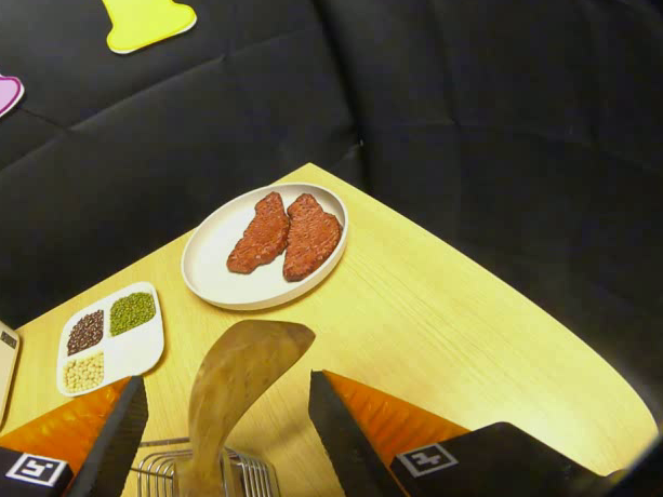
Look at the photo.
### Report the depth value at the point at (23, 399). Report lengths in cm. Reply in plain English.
The point at (23, 399) sits 26.9 centimeters from the camera.

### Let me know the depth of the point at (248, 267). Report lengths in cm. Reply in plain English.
The point at (248, 267) is at a depth of 37.9 centimeters.

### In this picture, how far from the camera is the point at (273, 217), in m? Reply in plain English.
The range from the camera to the point at (273, 217) is 0.424 meters.

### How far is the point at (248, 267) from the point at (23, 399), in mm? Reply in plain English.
In the real scene, the point at (248, 267) and the point at (23, 399) are separated by 366 millimeters, point to point.

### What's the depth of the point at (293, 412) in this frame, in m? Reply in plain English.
The depth of the point at (293, 412) is 0.251 meters.

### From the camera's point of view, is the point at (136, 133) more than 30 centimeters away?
yes

